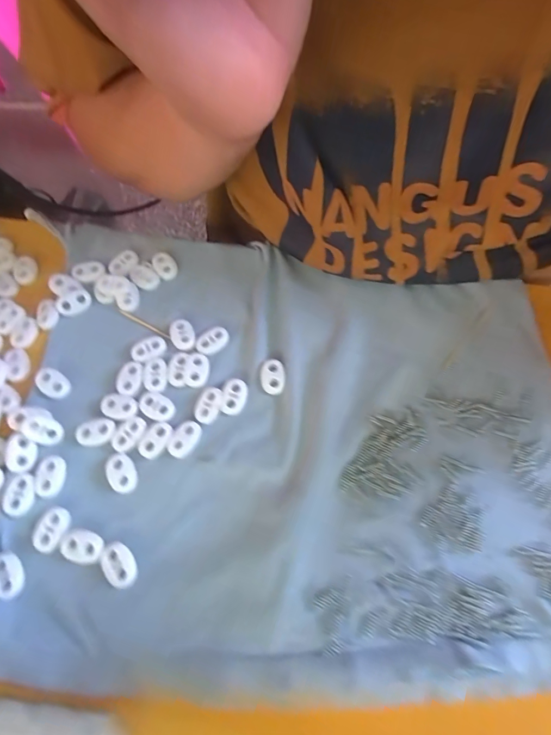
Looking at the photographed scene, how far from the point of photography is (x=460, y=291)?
26.1 centimetres

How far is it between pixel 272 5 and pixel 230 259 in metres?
0.157

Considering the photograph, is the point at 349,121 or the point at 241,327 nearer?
the point at 349,121

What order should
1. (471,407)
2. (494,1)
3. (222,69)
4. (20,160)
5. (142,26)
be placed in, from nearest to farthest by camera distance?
(142,26)
(222,69)
(494,1)
(471,407)
(20,160)

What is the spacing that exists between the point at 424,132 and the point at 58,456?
26.7cm

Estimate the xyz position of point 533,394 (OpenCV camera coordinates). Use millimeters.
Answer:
(157, 16, 234)

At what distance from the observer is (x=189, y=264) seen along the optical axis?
278mm

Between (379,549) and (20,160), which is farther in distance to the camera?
(20,160)

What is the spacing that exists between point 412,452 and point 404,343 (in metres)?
0.069

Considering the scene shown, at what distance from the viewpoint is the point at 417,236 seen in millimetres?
238

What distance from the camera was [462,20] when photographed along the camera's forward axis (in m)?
0.163

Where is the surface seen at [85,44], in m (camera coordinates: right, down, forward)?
(-0.105, -0.180, 0.217)

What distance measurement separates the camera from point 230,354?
24.9cm

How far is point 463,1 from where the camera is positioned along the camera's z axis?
0.524 ft

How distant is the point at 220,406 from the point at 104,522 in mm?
88

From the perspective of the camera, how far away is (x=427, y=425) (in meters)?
0.228

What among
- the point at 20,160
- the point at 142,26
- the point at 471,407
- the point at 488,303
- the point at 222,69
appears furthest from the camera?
the point at 20,160

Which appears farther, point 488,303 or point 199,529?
point 488,303

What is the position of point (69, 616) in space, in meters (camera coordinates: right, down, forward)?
(-0.104, 0.125, 0.194)

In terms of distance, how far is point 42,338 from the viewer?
25.8cm

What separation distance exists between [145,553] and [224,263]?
0.191 metres

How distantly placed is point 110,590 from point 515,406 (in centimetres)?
24.9

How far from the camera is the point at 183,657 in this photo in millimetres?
185
